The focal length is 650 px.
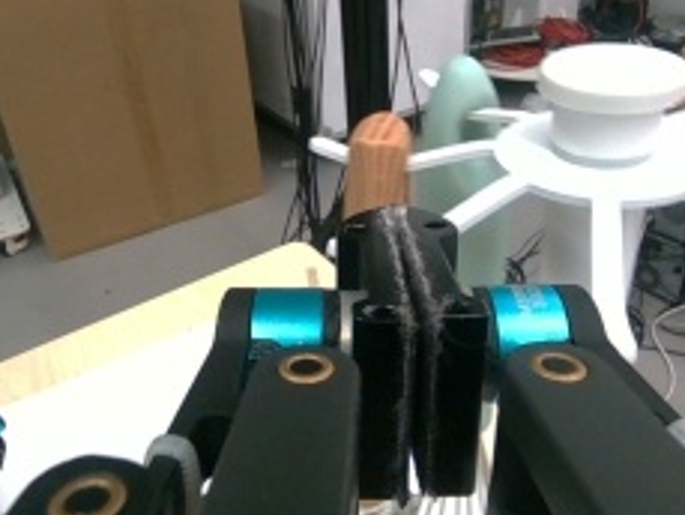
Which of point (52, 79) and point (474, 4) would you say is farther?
point (474, 4)

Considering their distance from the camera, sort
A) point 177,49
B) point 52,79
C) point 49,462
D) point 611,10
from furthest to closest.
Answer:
point 611,10 > point 177,49 > point 52,79 > point 49,462

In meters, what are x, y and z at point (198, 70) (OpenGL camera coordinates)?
(-0.433, 0.565, -1.933)

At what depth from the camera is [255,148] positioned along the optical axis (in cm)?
216.6

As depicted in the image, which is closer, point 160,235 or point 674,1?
point 160,235

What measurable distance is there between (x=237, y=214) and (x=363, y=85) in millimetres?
826

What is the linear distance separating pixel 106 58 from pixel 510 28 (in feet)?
6.173

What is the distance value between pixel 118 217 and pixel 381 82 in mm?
1002

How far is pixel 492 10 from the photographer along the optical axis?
298.5 cm

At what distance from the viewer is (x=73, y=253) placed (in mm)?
2002

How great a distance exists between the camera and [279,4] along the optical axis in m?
2.168

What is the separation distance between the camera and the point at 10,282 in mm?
1894

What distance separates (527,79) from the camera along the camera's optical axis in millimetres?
2663

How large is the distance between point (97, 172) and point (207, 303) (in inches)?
52.32

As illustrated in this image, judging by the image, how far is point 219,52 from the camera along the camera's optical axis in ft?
6.363

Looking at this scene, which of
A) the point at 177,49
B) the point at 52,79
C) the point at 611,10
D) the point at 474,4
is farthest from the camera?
the point at 611,10

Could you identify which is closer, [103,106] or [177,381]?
[177,381]

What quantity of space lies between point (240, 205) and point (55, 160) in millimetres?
607

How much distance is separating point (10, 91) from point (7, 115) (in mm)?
68

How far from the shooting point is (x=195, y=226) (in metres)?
2.097

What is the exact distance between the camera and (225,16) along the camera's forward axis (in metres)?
1.893

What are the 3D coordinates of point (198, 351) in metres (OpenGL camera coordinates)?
(-0.153, -0.100, -0.690)

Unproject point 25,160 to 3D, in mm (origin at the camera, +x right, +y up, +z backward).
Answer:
(-897, 275, -1802)
